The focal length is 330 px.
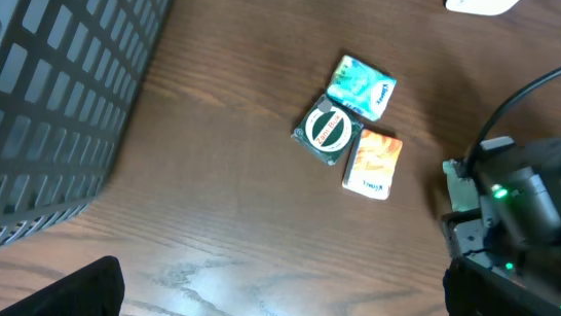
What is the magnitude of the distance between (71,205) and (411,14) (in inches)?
18.30

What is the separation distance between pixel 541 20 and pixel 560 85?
3.82 inches

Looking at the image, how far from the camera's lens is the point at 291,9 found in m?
0.438

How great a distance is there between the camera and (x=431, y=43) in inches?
17.71

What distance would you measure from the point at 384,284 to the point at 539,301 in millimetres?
381

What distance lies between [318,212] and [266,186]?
0.236 ft

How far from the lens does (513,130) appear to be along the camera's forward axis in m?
0.448

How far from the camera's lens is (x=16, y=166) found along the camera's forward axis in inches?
7.87

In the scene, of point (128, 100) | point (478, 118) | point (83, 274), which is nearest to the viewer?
point (83, 274)

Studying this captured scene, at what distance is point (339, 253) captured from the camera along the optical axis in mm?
416

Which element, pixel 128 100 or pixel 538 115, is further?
pixel 538 115

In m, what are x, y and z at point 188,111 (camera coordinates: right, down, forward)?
(-0.114, -0.057, 0.416)

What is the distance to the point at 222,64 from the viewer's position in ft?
1.392

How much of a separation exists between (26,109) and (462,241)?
0.354m

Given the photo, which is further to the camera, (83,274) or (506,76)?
(506,76)

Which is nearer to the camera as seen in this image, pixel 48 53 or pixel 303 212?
pixel 48 53

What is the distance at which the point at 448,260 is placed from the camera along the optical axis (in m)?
0.426

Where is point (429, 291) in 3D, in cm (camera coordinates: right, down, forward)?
(19.0, 17.0, 42.1)

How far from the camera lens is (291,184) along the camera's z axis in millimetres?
418

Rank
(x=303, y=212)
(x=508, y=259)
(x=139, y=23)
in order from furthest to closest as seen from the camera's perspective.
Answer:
(x=303, y=212), (x=139, y=23), (x=508, y=259)

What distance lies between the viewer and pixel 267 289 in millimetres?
405

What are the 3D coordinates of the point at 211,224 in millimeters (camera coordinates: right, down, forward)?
(-84, 81, 406)

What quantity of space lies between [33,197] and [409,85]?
0.422 meters
